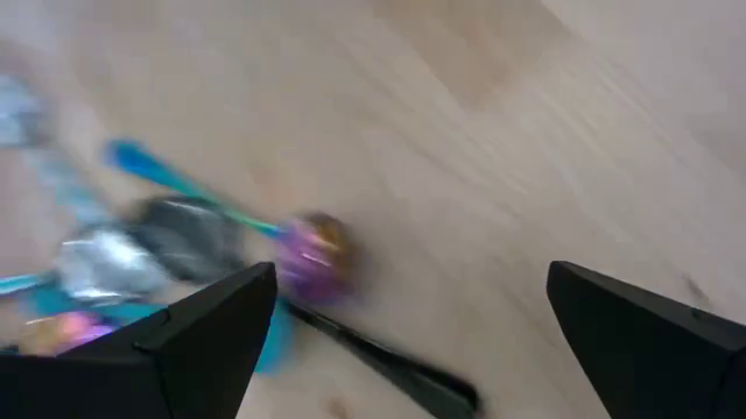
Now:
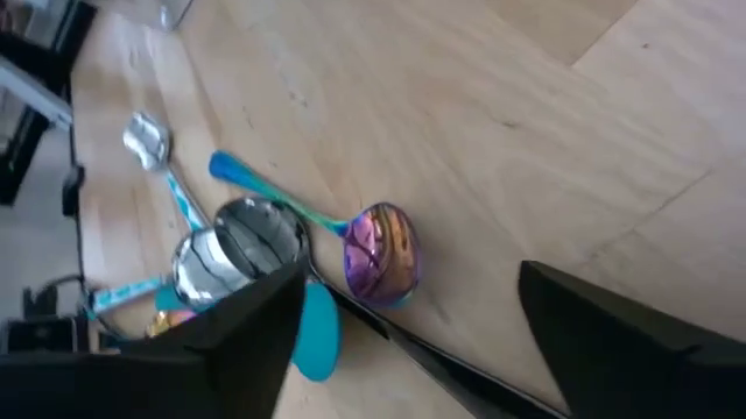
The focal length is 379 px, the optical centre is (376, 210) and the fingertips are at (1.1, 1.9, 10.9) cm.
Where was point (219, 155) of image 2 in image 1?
[123, 145]
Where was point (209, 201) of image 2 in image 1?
[100, 191]
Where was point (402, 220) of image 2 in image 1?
[338, 230]
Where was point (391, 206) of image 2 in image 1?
[326, 217]
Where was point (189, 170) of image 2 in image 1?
[72, 153]
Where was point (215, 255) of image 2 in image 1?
[117, 252]
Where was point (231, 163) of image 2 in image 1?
[139, 156]
